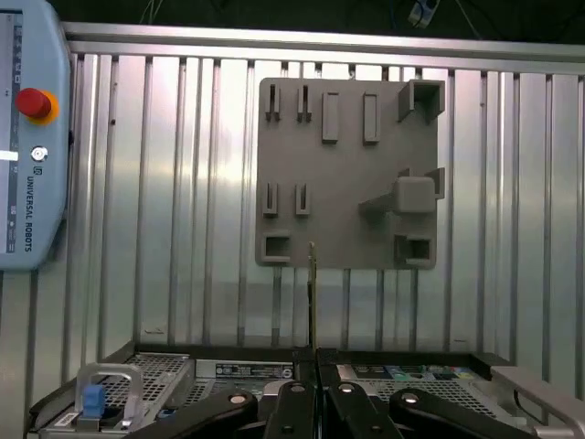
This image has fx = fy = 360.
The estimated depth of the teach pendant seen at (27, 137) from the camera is 15 inches.
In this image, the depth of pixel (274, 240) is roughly 15 inches.
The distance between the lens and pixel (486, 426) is 4 inches.
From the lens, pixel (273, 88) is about 16 inches away.
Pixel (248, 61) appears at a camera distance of 17 inches.
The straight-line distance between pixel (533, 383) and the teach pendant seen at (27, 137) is 22 inches.
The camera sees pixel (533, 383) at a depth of 13 inches.
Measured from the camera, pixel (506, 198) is 17 inches away.
